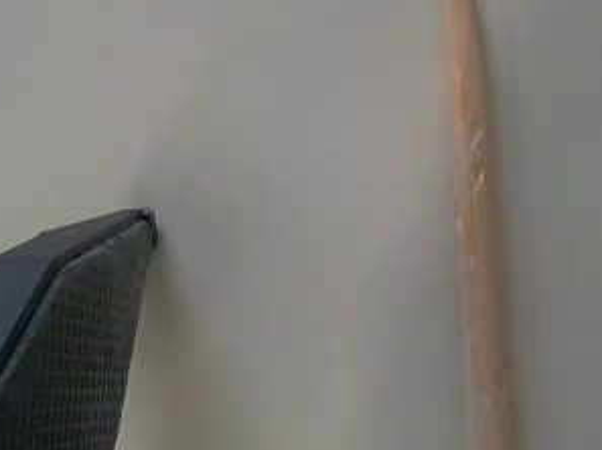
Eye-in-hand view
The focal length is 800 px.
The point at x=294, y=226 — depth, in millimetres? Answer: 111 mm.
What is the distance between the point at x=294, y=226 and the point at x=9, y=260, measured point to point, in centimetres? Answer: 4.2 cm.
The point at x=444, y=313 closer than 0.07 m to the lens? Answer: No.
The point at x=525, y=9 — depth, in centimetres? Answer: 11.9 cm.
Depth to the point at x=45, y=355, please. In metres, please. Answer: 0.072 m.
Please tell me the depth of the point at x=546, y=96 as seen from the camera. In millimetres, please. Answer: 116 mm.
